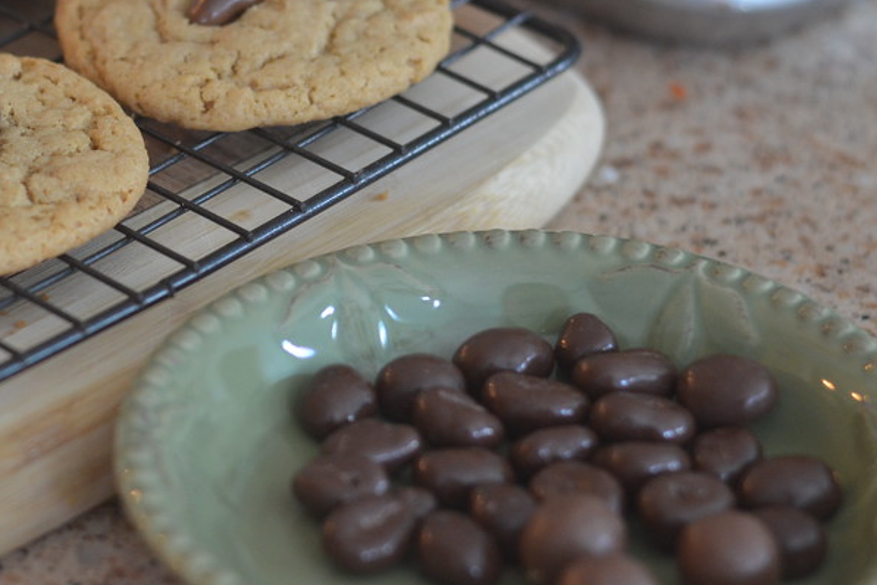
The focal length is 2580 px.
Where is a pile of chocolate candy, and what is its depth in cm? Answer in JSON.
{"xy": [563, 476], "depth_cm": 42.3}
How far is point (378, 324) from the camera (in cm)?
46.0
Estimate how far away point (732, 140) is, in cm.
57.3
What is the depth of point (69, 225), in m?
0.466
